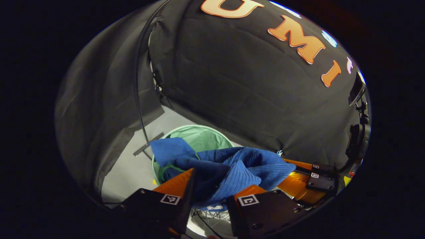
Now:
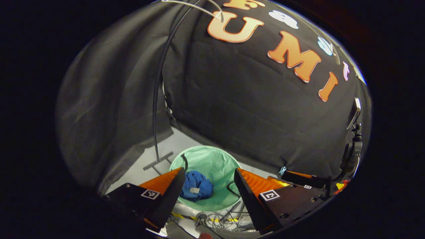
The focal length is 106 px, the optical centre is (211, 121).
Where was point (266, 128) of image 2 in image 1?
[264, 108]
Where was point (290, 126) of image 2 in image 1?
[289, 107]
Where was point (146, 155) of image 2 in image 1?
[136, 139]
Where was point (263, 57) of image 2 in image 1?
[262, 33]
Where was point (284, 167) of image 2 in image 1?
[280, 151]
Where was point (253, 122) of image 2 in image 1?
[249, 100]
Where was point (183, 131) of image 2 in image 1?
[175, 109]
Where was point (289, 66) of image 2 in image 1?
[291, 45]
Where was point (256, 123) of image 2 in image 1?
[253, 101]
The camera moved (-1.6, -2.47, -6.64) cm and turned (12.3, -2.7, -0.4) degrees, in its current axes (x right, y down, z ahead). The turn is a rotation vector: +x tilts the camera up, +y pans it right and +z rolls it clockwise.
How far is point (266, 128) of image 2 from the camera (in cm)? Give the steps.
Match in image 1: (264, 108)
Lens distortion: too large to triangulate
Depth by eye ≈ 74.5 cm
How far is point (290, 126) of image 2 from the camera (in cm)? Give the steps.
Match in image 1: (289, 107)
Lens distortion: too large to triangulate
Depth by eye ≈ 66.6 cm
